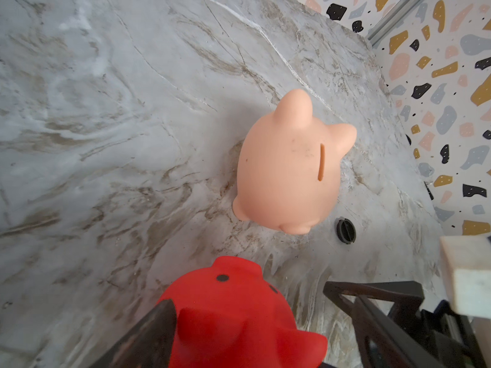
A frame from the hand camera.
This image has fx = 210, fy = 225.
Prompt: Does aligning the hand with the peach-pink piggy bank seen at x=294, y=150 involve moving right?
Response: yes

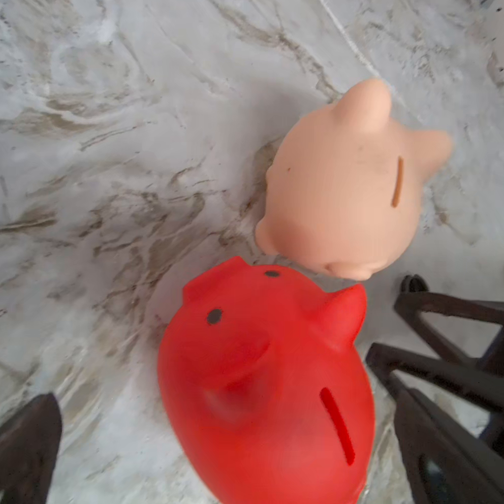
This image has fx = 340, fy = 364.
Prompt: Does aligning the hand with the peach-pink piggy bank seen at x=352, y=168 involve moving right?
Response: yes

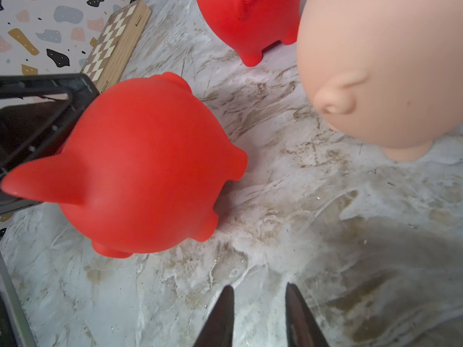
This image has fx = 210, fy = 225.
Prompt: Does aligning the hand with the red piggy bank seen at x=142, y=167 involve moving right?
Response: no

